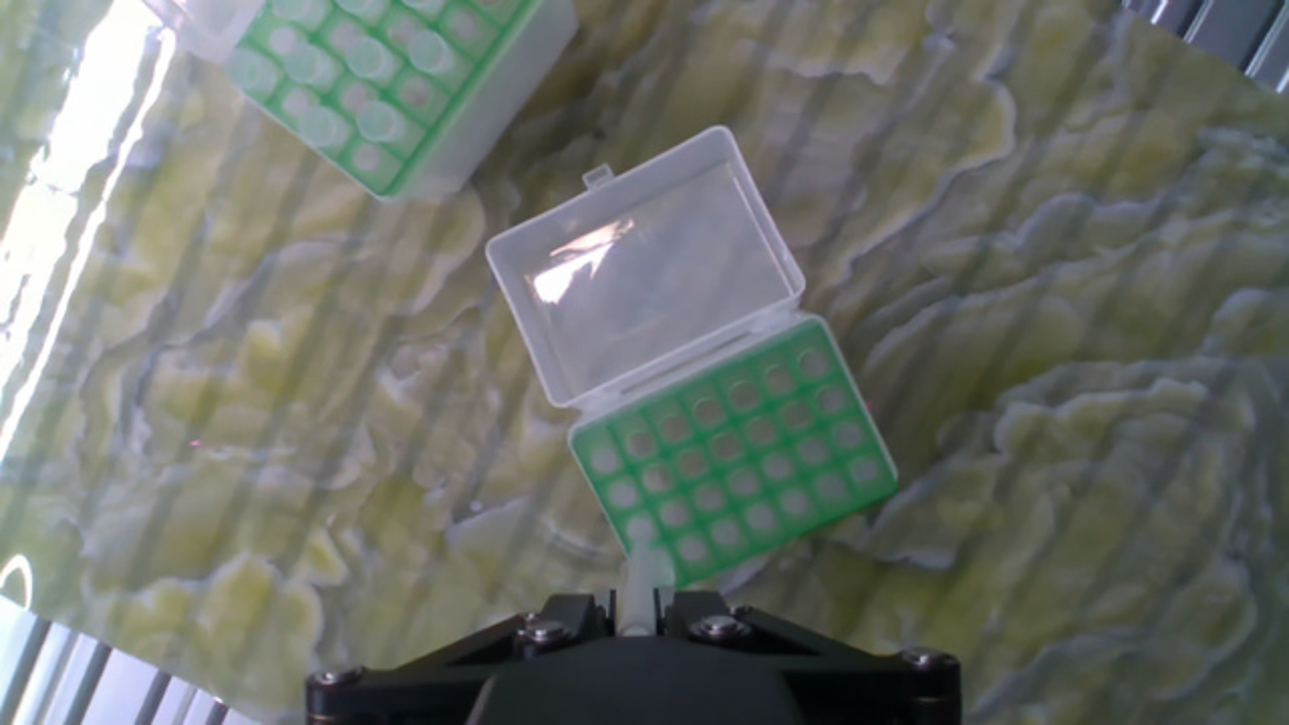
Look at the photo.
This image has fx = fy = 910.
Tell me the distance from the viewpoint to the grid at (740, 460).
39.7 cm

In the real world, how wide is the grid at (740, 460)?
8.2 cm

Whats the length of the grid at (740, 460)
12.1 cm

